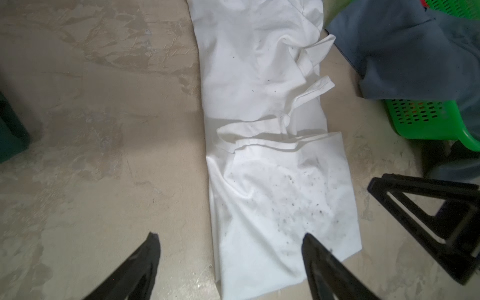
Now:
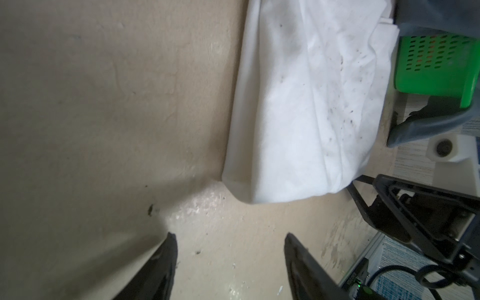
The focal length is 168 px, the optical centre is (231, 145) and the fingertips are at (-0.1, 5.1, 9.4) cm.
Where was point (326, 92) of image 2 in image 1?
[272, 214]
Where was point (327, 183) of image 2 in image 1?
[290, 277]
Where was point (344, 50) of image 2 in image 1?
[288, 172]
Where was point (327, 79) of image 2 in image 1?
[272, 205]
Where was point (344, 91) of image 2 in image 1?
[303, 194]
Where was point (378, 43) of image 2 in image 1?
[321, 152]
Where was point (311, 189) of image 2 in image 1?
[270, 286]
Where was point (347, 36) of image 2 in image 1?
[284, 167]
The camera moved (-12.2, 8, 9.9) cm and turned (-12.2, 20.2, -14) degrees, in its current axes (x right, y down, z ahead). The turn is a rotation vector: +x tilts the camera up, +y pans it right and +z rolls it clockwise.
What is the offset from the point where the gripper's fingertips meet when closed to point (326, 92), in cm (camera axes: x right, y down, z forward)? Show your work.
In image 1: (272, 214)
Lens distortion: small
With the camera's turn undone = (272, 214) rotated by (12.2, -20.2, 14) degrees = (199, 175)
Shift in x = 199 - 326 = -127 px
Pixels from centre = 199 - 231 = -32 px
Depth = (focal length · move right - pixels from centre · move ahead) / shift = (168 · (-12.2) - (-32) · 9.9) / (-127) = (-2049.6 - (-316.8)) / (-127) = -1732.8 / (-127) = 13.6 cm
Right of the camera ≈ 7.7 cm
Down from the camera ≈ -4.0 cm
Offset = (right, down, depth) - fingertips = (7.7, -4.0, 13.6) - (-0.1, 5.1, 9.4) = (7.8, -9.1, 4.2) cm
Would the fingertips close on that exact spot? no
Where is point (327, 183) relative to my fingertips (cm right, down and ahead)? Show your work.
In image 1: (290, 277)
Lens distortion: small
With the camera's turn undone = (290, 277) rotated by (12.2, -20.2, 14) degrees = (201, 226)
Shift in x = 201 - 327 = -126 px
Pixels from centre = 201 - 231 = -30 px
Depth = (focal length · move right - pixels from centre · move ahead) / shift = (168 · (-12.2) - (-30) · 9.9) / (-126) = (-2049.6 - (-297)) / (-126) = -1752.6 / (-126) = 13.9 cm
Right of the camera ≈ 8.0 cm
Down from the camera ≈ 3.0 cm
Offset = (right, down, depth) - fingertips = (8.0, 3.0, 13.9) - (-0.1, 5.1, 9.4) = (8.1, -2.1, 4.5) cm
Would the fingertips close on that exact spot? no
